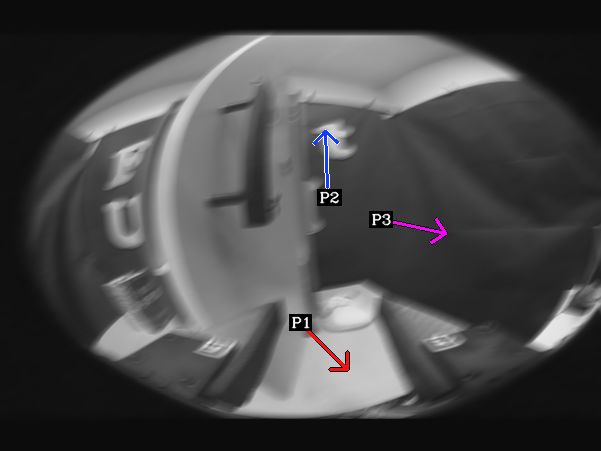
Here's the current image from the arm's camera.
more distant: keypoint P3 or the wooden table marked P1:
Keypoint P3.
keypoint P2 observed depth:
103.0cm.
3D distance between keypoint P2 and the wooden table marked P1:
119.9cm.
